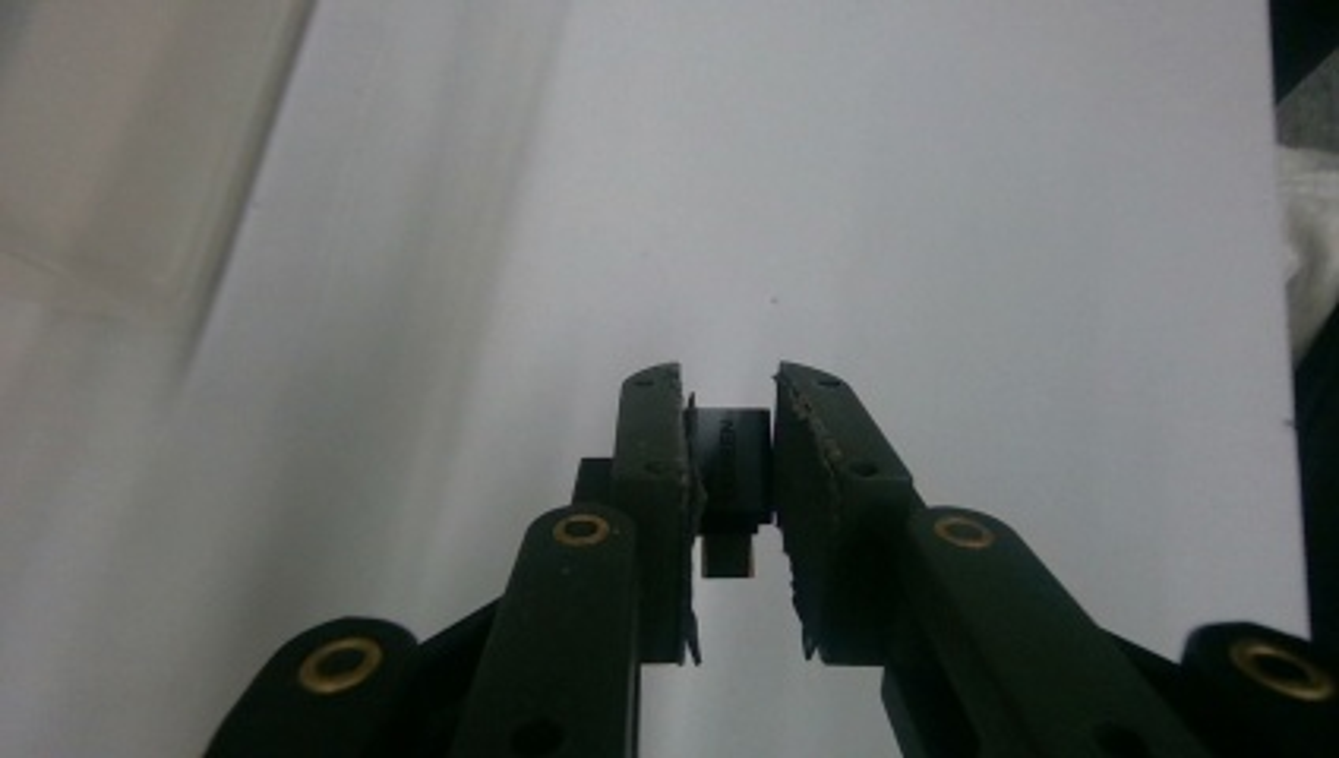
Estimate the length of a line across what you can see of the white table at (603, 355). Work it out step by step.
Physical size ≈ 27.0 cm
Opposite edges: (188, 383), (1282, 310)
Apparent size = √((1282 − 188)² + (383 − 310)²) = 1096 px
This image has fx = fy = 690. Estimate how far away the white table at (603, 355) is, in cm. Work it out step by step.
Distance = focal length × physical size ÷ apparent size = 690 × 27.0 ÷ 1096 = 17.0 cm
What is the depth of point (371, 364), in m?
0.160
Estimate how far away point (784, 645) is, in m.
0.149
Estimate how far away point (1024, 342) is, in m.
0.171
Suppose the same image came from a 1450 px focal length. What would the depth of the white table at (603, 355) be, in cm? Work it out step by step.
Distance = focal length × physical size ÷ apparent size = 1450 × 27.0 ÷ 1096 = 35.7 cm
